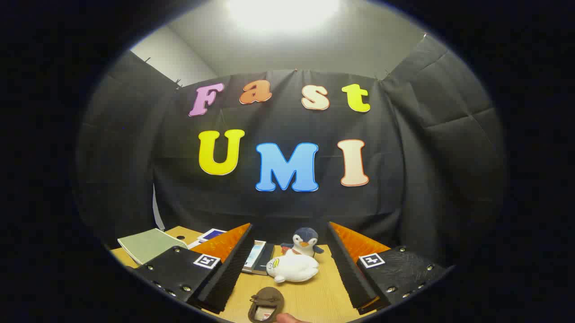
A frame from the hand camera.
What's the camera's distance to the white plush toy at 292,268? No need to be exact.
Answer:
0.39 m
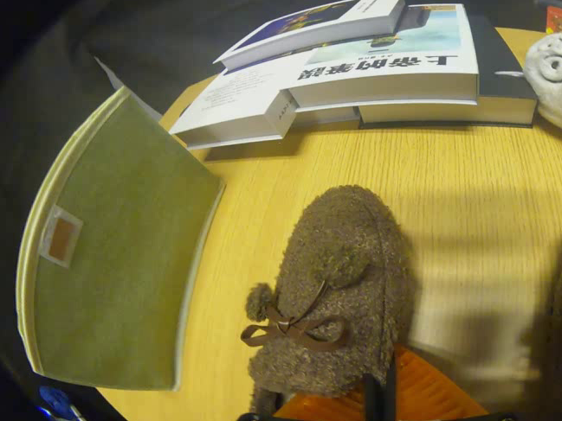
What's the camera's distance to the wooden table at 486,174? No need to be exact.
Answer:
0.18 m
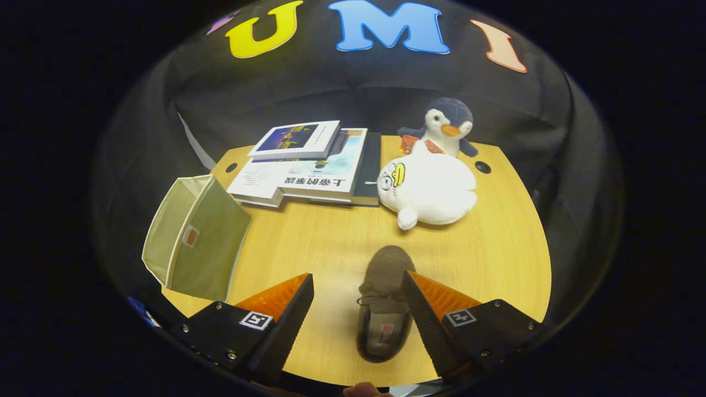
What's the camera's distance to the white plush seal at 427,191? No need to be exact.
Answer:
0.29 m
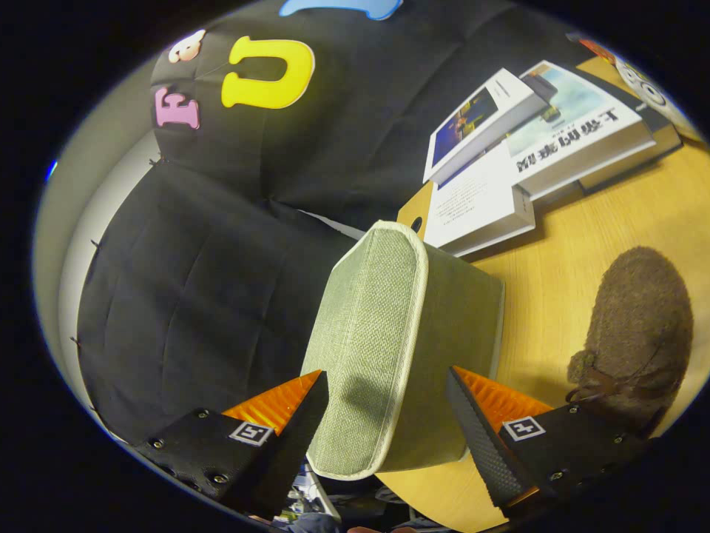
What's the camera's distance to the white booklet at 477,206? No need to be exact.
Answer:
0.24 m
